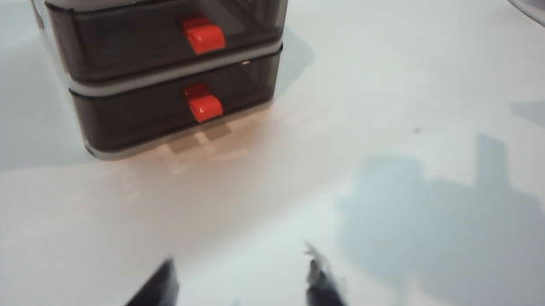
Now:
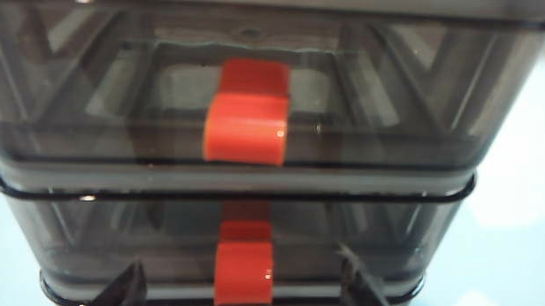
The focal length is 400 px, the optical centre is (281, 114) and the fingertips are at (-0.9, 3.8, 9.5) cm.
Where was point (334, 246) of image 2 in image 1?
[235, 34]
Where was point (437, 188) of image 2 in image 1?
out of view
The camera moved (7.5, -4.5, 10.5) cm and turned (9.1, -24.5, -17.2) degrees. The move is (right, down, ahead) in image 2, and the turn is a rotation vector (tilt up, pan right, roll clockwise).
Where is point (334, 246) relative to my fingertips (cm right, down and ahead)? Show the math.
Same point in image 1: (235, 34)
Lens distortion: small
With the camera's turn undone = (235, 34) rotated by (-9.1, 24.5, 17.2) degrees = (425, 112)
Shift in y = 112 − 246 = -134 px
Pixels from centre = 112 − 114 = -2 px
Depth = (focal length × move down − pixels from centre × move ahead) / shift = (400 × (-4.5) − (-2) × 10.5) / (-134) = (-1800 − (-21)) / (-134) = -1779 / (-134) = 13.3 cm
Right of the camera = (x − centre x) × depth / focal length = (334 − 281) × 13.3 / 400 = 1.8 cm
Down from the camera = (y − centre y) × depth / focal length = (246 − 114) × 13.3 / 400 = 4.4 cm
Offset = (right, down, depth) − fingertips = (1.8, 4.4, 13.3) − (-0.9, 3.8, 9.5) = (2.7, 0.6, 3.8) cm
Between the fingers? no
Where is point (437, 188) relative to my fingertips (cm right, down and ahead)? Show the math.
Same point in image 1: out of view, so can't triangulate
Depth by eye ≈ 11.5 cm
Right of the camera = (x − centre x) × depth / focal length = (437 − 281) × 11.5 / 400 = 4.5 cm
Down from the camera = (y − centre y) × depth / focal length = (188 − 114) × 11.5 / 400 = 2.1 cm
Offset = (right, down, depth) − fingertips = (4.5, 2.1, 11.5) − (-0.9, 3.8, 9.5) = (5.4, -1.7, 2.0) cm
Between the fingers? no
